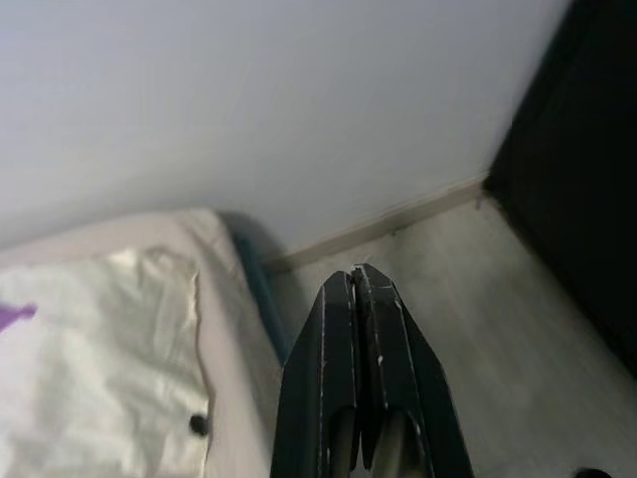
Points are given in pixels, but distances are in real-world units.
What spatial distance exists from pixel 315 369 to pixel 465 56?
580 mm

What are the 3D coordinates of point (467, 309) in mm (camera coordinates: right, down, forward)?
(299, 141, 832)

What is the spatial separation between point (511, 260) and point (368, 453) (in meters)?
0.889

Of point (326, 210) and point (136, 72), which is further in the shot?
point (326, 210)

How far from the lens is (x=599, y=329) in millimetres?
741

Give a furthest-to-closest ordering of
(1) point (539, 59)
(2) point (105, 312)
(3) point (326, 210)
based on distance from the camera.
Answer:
(3) point (326, 210) > (1) point (539, 59) > (2) point (105, 312)

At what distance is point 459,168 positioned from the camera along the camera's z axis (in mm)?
802

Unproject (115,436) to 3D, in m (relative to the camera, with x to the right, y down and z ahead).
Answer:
(-0.161, 0.157, 0.335)

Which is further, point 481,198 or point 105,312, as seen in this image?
point 481,198

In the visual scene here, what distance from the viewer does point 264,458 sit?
37.6 centimetres

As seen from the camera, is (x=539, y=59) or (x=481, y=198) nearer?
(x=539, y=59)

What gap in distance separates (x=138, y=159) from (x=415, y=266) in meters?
0.587

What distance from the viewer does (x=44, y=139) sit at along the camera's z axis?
17.09 inches

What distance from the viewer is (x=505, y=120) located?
72.7cm

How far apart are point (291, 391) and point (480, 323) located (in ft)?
2.714

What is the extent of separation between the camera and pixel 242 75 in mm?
453

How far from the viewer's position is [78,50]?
1.218ft

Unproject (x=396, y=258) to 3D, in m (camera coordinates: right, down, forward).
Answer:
(0.170, 0.042, 0.894)

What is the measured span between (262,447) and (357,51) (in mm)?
429

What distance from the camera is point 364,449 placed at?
7.2cm

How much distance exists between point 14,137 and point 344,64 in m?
0.355

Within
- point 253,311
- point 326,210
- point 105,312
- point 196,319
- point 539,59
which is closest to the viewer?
point 105,312

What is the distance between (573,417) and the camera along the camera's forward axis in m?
0.765
